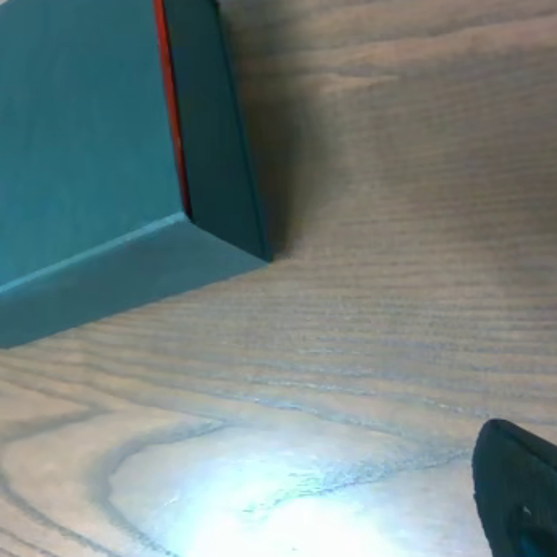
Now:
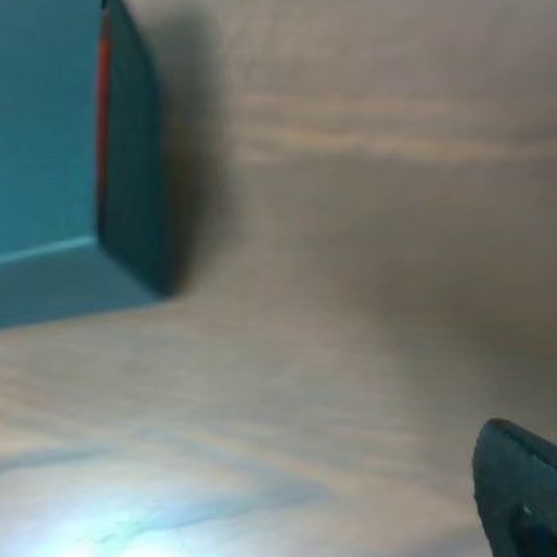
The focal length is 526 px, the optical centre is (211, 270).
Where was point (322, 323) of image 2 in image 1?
[452, 260]
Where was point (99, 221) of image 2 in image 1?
[184, 197]
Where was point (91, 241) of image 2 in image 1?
[182, 217]
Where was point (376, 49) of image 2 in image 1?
out of view
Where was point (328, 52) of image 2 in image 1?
out of view
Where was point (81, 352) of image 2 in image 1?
[196, 325]
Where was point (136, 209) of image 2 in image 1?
[225, 170]
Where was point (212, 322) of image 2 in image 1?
[326, 275]
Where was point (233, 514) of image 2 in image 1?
[379, 476]
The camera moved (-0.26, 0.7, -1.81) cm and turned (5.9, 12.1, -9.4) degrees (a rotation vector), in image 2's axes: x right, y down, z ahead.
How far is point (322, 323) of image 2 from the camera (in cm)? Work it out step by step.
Same point in image 1: (452, 260)
Lens distortion: small
With the camera's turn undone = (452, 260) rotated by (-5.9, -12.1, 9.4) degrees = (323, 341)
Disparity in y = 341 - 323 = 18 px
Pixels from centre = 341 - 270 = 71 px
Depth = (focal length · move down - pixels from centre · move ahead) / disparity = (526 · 0.7 - 71 · (-1.81)) / 18 = (368.2 - (-128.51)) / 18 = 496.71 / 18 = 27.6 cm
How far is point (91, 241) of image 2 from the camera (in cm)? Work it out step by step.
Same point in image 1: (182, 217)
Lens distortion: small
With the camera's turn undone = (182, 217) rotated by (-5.9, -12.1, 9.4) degrees = (73, 257)
Disparity in x = 73 - 91 = -18 px
Pixels from centre = 73 - 211 = -138 px
Depth = (focal length · move right - pixels from centre · move ahead) / disparity = (526 · (-0.26) - (-138) · (-1.81)) / (-18) = (-136.76 - 249.78) / (-18) = -386.54 / (-18) = 21.5 cm
